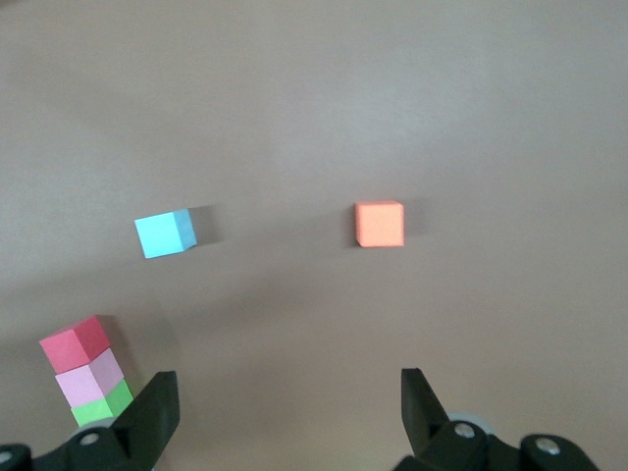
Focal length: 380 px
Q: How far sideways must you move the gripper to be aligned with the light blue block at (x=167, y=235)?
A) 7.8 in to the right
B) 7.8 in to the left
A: B
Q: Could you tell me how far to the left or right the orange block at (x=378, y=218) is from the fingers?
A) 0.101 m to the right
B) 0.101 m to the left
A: A
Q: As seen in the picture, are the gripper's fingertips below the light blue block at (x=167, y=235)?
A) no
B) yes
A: B
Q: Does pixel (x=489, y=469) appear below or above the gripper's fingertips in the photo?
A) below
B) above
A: A
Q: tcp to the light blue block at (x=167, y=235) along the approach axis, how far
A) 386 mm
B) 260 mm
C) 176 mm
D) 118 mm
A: A
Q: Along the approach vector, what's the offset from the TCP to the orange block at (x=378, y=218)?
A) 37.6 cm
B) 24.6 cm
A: A
